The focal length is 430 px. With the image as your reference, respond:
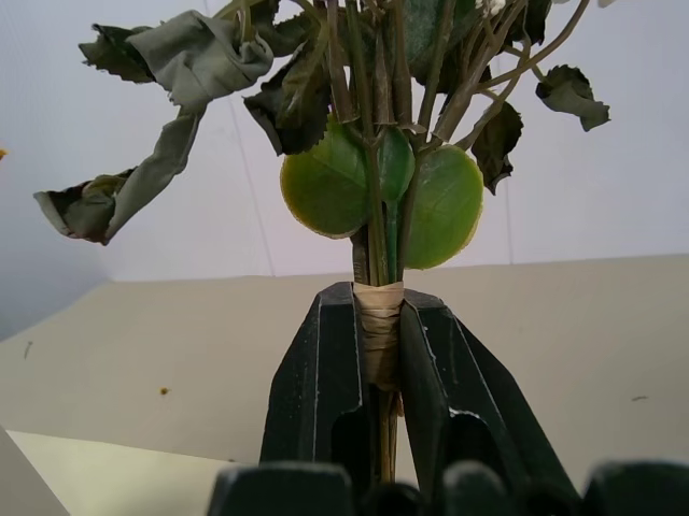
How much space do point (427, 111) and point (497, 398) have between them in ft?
0.188

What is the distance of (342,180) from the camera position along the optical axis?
0.085m

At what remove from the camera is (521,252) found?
23.07 inches

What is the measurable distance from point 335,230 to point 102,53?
54 millimetres

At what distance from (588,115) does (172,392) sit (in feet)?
1.574

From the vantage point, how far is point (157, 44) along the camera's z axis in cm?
7.3

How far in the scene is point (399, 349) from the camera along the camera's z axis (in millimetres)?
87

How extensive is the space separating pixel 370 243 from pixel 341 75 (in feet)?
0.109

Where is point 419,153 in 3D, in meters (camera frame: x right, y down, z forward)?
(0.017, -0.021, 0.088)

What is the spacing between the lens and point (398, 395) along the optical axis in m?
0.086

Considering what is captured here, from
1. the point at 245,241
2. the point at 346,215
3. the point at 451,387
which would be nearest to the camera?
the point at 451,387

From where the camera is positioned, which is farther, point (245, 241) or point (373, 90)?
point (245, 241)

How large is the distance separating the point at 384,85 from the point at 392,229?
2.8cm

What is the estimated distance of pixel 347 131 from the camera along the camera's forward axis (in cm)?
8.5

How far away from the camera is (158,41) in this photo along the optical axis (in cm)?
7.3

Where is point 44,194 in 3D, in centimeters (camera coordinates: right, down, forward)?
(-5.3, -1.1, 7.7)

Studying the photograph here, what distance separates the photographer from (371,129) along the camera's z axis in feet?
0.276

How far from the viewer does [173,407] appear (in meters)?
0.448

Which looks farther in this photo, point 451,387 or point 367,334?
point 367,334

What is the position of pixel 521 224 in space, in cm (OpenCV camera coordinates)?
(24.7, -4.3, 57.3)

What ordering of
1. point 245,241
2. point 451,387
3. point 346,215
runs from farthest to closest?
point 245,241
point 346,215
point 451,387

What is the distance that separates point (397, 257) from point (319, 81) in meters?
0.038
